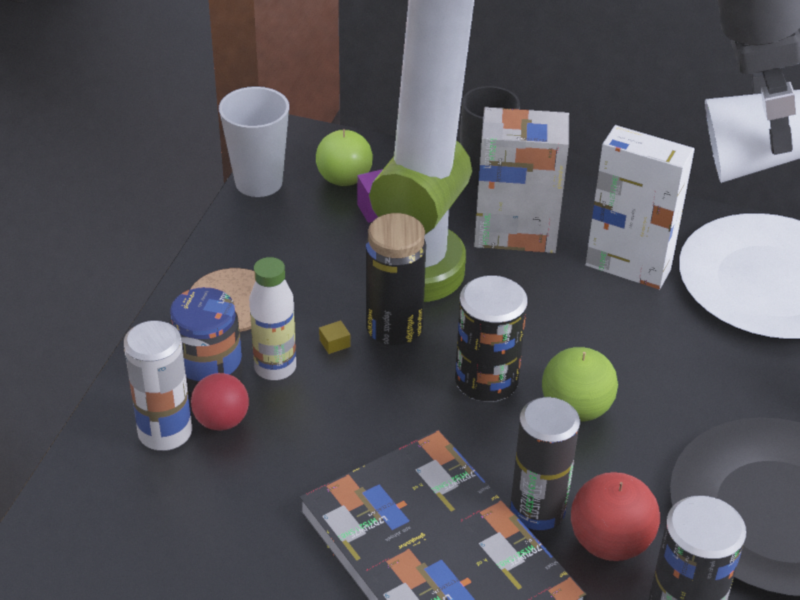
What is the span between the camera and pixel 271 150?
1659 mm

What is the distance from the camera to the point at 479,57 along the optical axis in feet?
6.663

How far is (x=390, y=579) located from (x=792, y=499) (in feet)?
1.323

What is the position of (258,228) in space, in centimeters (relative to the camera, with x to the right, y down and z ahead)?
(-16.5, -8.3, 166.5)

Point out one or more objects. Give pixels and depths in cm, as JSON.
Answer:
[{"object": "can", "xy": [158, 385], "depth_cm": 134.6}, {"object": "bottle", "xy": [272, 321], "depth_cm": 143.0}]

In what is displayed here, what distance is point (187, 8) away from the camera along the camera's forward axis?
360.6cm

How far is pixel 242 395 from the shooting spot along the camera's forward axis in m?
1.412

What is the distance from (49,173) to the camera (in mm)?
3106

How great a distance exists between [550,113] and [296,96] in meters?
1.461

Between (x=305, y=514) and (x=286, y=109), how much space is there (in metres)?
0.518

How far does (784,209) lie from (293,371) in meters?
0.879

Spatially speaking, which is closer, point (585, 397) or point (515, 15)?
point (585, 397)

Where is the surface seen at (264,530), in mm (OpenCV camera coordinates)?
(-127, 217, 1344)

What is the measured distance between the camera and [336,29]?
10.287 feet

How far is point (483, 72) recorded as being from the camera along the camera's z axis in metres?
2.045

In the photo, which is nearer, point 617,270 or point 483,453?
point 483,453

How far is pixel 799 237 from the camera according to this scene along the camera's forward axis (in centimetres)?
165.4

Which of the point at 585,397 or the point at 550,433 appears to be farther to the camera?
the point at 585,397
